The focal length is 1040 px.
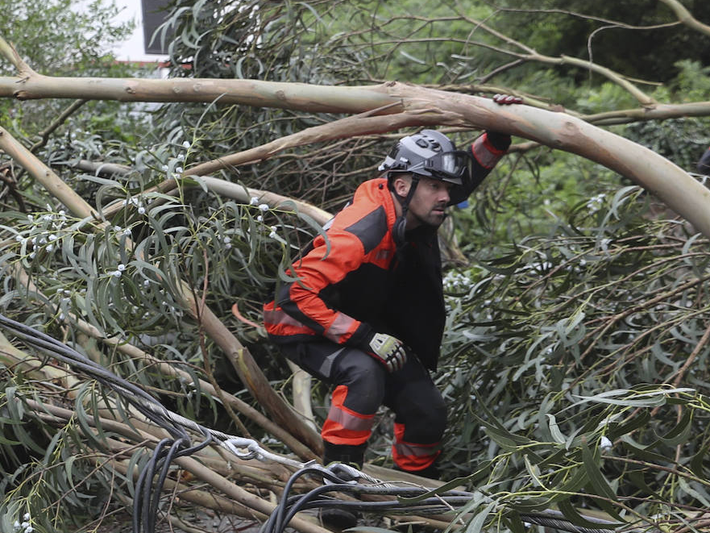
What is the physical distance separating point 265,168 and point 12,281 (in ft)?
5.23

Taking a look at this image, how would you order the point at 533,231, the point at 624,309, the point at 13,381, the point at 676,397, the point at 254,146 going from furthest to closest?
the point at 533,231 > the point at 254,146 > the point at 624,309 > the point at 13,381 > the point at 676,397

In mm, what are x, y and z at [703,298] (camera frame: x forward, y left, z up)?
(4289, -1445, -134)

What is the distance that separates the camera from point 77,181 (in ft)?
18.3

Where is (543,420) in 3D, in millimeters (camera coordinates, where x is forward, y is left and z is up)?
(3516, -642, -524)

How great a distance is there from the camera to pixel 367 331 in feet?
13.5

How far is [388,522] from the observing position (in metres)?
4.07

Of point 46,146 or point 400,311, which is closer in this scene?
point 400,311

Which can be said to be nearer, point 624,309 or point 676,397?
point 676,397

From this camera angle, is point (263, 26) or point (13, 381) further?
point (263, 26)

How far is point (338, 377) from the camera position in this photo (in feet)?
13.4

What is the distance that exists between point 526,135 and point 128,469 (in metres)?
1.87

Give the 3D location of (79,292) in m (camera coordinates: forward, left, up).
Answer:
(3.49, 0.93, -0.09)

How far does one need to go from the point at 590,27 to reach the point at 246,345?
12.4 m

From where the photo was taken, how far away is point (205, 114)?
451cm

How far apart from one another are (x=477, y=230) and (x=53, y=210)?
5.60 meters

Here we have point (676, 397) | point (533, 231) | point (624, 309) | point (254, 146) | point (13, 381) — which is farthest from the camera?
point (533, 231)

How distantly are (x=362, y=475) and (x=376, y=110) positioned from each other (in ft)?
6.21

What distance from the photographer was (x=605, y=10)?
16.1 meters

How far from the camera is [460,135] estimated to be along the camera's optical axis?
247 inches

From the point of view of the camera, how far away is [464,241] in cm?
841

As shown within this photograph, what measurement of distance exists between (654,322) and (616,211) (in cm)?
50

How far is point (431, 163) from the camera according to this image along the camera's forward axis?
410 cm
